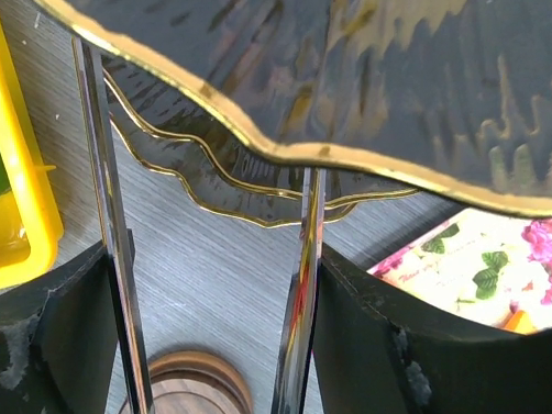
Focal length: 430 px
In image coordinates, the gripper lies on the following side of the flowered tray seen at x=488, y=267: left.
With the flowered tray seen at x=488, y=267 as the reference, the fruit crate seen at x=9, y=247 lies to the left in the picture.
